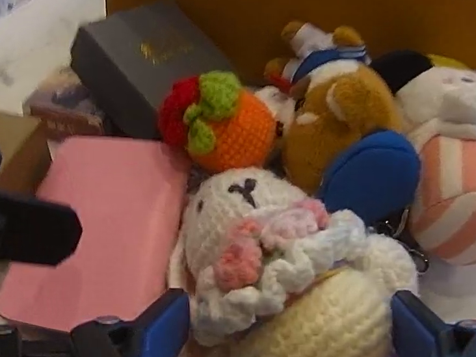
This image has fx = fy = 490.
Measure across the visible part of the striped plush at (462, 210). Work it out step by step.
True size ~ 5.8 cm
Edge pixels: (454, 264), (474, 140)
Size in the image = sqrt((474 - 454)**2 + (264 - 140)**2) = 126 px
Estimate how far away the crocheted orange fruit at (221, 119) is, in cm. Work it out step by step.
True size ~ 4.0 cm
Edge pixels: (193, 160), (243, 88)
Size in the image = sqrt((243 - 193)**2 + (160 - 88)**2) = 88 px
Depth = focal length * true size / size in the image = 490 * 4.0 / 88 = 22.3 cm
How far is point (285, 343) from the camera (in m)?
0.118
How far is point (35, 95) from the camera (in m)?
0.255
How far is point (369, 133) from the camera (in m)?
0.203
